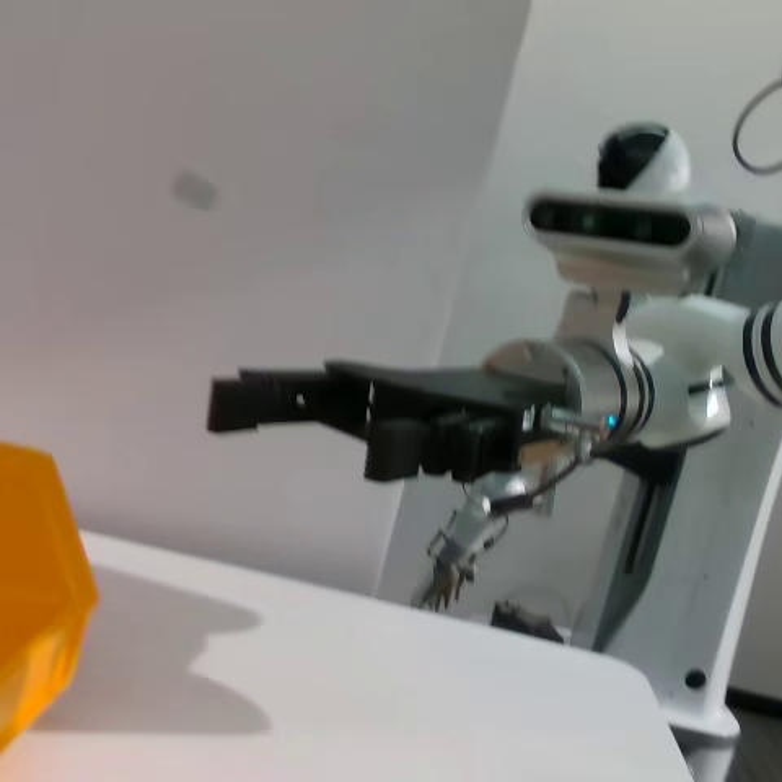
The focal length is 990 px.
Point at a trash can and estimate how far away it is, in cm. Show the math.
Location: (33, 603)
Edges: (49, 456), (49, 704)
Size in the image = 704 - 456 = 248 px
Actual size: about 10.2 cm
Depth = focal length * actual size / size in the image = 990 * 10.2 / 248 = 40.7 cm
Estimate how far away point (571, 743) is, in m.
0.561
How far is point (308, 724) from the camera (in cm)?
50.4
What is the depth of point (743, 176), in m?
2.782
